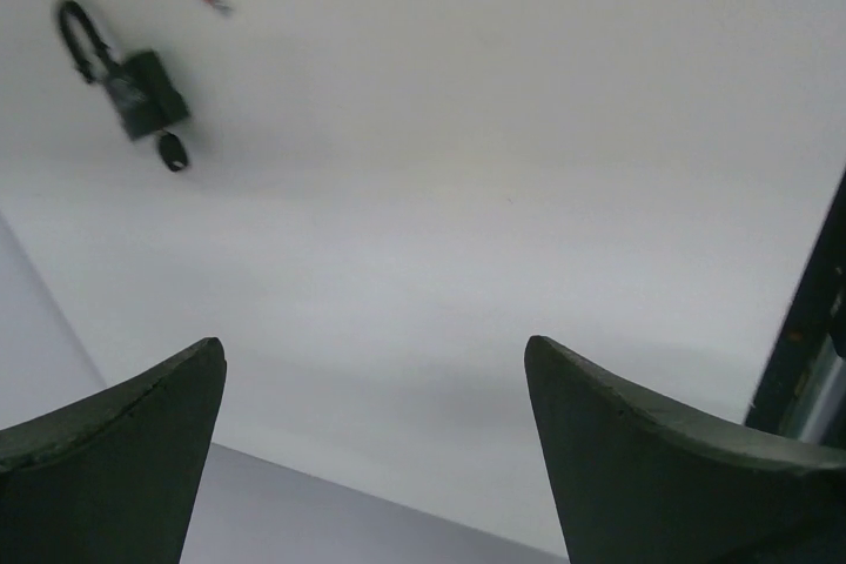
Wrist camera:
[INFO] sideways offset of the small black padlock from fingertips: Left: 15.2 centimeters
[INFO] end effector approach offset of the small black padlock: 22.3 centimeters
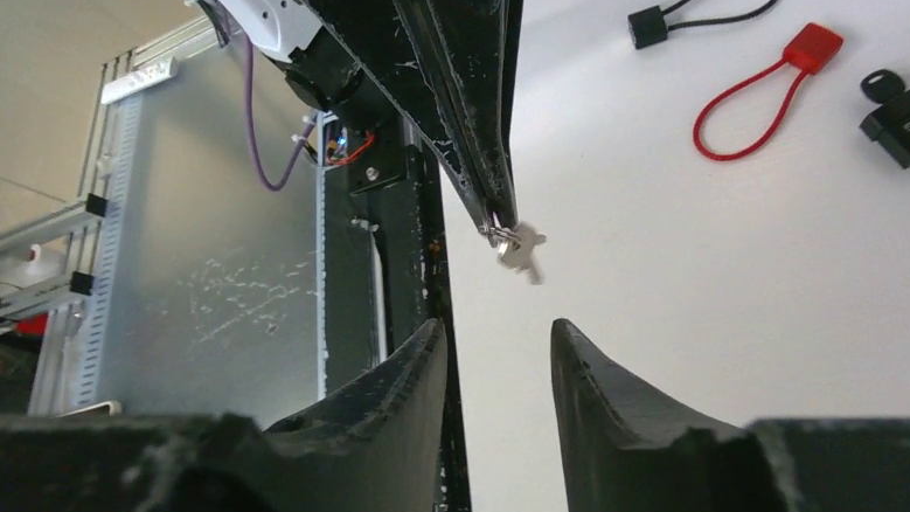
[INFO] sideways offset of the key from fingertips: Right: 0.7 centimeters
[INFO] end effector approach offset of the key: 2.9 centimeters
